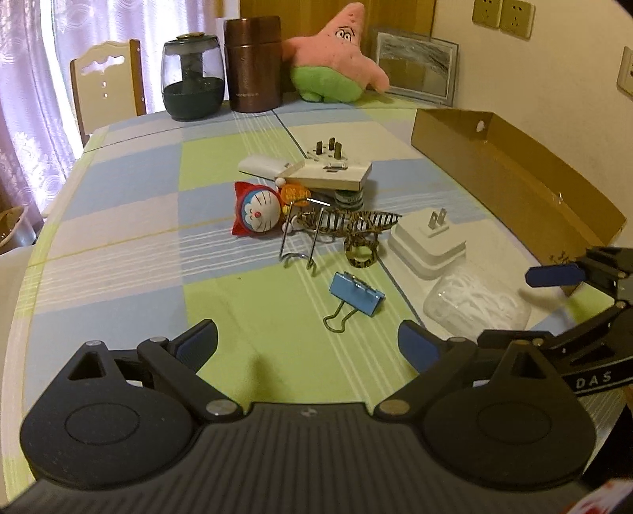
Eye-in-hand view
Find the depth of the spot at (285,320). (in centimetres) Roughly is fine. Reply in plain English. The spot at (285,320) lies at roughly 22 centimetres from the camera.
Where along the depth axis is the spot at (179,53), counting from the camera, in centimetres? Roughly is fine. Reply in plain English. The distance between the lens and the spot at (179,53) is 41 centimetres.
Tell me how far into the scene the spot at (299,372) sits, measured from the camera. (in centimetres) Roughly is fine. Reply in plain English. The estimated depth of the spot at (299,372) from the camera is 19 centimetres.
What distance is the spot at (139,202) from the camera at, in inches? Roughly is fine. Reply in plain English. The depth of the spot at (139,202) is 13 inches.
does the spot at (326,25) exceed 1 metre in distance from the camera No
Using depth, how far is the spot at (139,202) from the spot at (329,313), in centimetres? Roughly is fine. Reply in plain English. Taking depth into account, the spot at (139,202) and the spot at (329,313) are 27 centimetres apart.
